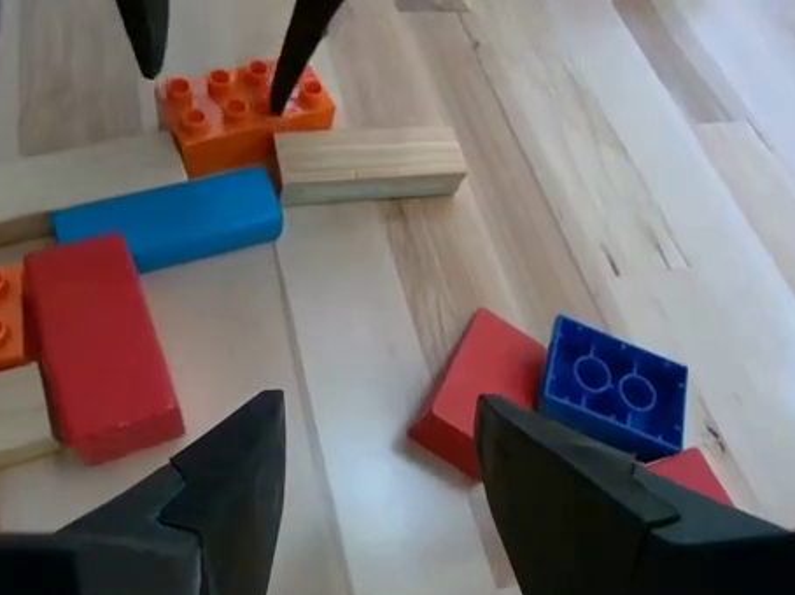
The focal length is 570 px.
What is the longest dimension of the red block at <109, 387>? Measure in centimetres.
6.3 cm.
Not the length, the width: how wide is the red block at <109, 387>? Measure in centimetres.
3.0 cm.
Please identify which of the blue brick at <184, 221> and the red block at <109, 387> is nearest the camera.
The red block.
